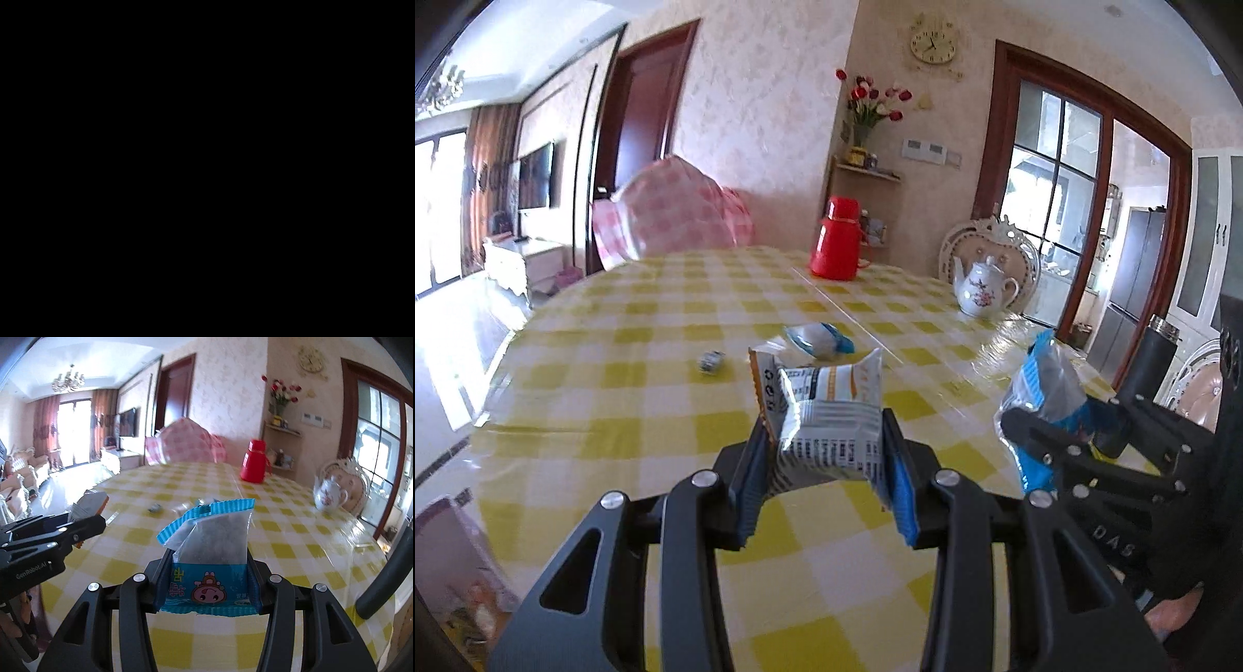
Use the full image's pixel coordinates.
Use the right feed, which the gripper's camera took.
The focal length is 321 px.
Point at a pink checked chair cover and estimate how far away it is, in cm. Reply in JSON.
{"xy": [674, 218], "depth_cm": 116.9}
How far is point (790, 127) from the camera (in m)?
1.283
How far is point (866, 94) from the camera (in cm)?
118.2
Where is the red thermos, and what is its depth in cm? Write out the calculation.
Pixel: (837, 238)
Edge pixels: (818, 235), (862, 243)
Apparent size = √((862 − 818)² + (243 − 235)²) = 45 px
True size ≈ 12.2 cm
Distance from the camera = focal length × true size ÷ apparent size = 321 × 12.2 ÷ 45 = 87.0 cm
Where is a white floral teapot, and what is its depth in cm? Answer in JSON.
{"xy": [983, 292], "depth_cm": 76.6}
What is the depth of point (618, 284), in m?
0.606
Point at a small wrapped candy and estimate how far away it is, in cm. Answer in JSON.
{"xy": [712, 360], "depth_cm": 38.0}
